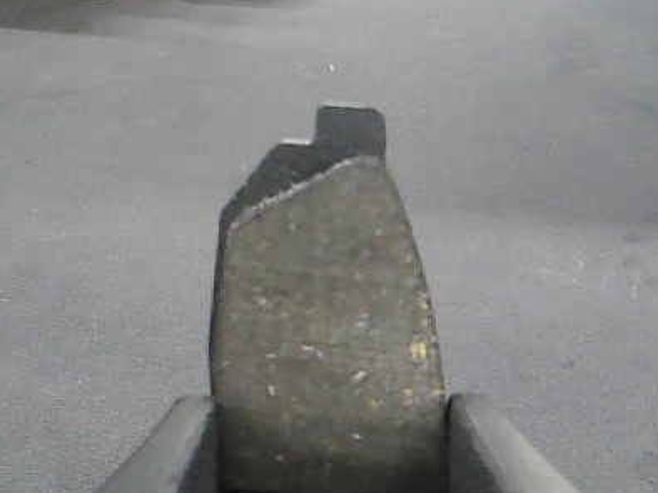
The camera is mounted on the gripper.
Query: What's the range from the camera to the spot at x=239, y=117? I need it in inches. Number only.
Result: 29.9
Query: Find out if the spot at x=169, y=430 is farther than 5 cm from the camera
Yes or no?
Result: yes
